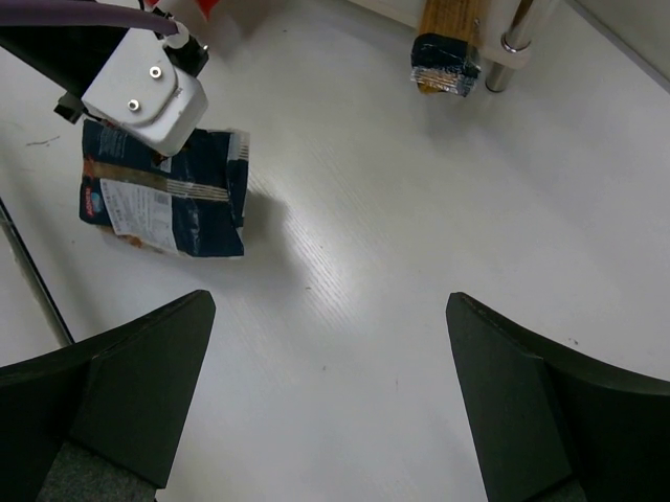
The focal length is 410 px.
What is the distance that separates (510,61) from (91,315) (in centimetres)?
51.0

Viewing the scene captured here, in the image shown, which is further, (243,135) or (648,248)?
(648,248)

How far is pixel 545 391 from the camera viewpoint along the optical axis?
7.6 centimetres

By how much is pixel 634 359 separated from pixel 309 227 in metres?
0.346

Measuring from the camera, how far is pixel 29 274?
0.440 m

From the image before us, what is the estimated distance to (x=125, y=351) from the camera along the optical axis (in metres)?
0.092

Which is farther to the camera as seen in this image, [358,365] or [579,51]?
[579,51]

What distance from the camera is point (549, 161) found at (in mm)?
451

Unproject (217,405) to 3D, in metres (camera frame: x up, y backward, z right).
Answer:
(-0.153, -0.396, -0.123)

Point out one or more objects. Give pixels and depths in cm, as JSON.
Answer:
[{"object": "blue-label bag", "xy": [169, 199], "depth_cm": 35.2}]

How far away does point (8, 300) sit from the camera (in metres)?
0.432

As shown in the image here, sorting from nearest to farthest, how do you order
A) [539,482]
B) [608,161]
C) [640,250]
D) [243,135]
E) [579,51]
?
[539,482], [243,135], [640,250], [608,161], [579,51]

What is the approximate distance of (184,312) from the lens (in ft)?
0.411

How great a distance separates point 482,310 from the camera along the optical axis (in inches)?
4.66

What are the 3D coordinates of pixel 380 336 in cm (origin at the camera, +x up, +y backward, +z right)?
(-8.7, -40.7, 3.6)

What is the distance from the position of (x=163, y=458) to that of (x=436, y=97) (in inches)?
18.22

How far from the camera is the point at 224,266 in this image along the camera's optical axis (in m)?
0.434

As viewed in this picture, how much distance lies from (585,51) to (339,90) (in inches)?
11.76
